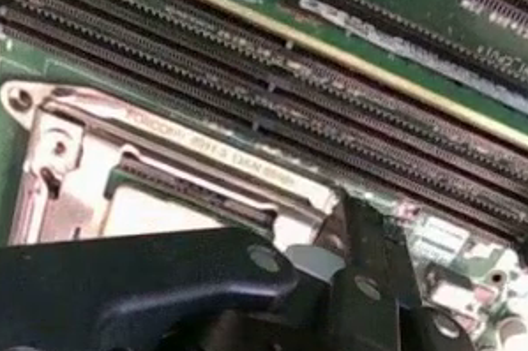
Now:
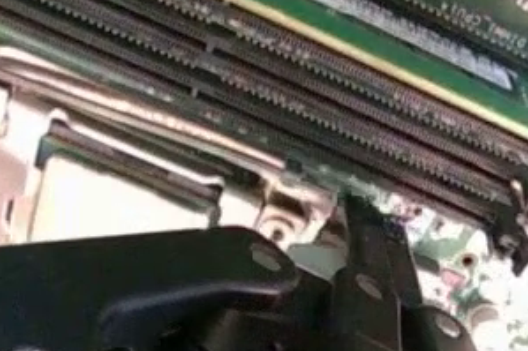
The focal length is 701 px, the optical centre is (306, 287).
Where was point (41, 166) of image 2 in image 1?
[109, 196]
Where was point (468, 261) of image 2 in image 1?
[498, 278]
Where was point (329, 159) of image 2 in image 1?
[375, 186]
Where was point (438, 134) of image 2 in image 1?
[473, 162]
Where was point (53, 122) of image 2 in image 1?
[124, 155]
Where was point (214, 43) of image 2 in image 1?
[275, 82]
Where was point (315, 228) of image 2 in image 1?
hidden
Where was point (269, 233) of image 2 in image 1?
hidden
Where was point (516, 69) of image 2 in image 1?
out of view
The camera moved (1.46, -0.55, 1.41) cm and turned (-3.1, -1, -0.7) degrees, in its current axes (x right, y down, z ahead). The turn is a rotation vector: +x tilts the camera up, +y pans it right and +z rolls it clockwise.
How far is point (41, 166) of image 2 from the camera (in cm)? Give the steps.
Same point in image 1: (109, 196)
Lens distortion: small
Without the rotation = (109, 196) rotated by (3.1, 1, 0.7) degrees = (122, 155)
Shift in x = 122 − 41 = 81 px
Pixels from centre = 122 − 306 = -184 px
Depth = (focal length × move right − pixels from centre × move ahead) / shift = (701 × 1.46 − (-184) × 1.41) / 81 = (1023.46 − (-259.44)) / 81 = 1282.9 / 81 = 15.8 cm
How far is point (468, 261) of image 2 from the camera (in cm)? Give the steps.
Same point in image 1: (498, 278)
Lens distortion: small
Without the rotation = (498, 278) rotated by (3.1, 1, 0.7) degrees = (512, 242)
Shift in x = 512 − 468 = 44 px
Pixels from centre = 512 − 306 = 206 px
Depth = (focal length × move right − pixels from centre × move ahead) / shift = (701 × 1.46 − 206 × 1.41) / 44 = (1023.46 − 290.46) / 44 = 733 / 44 = 16.7 cm
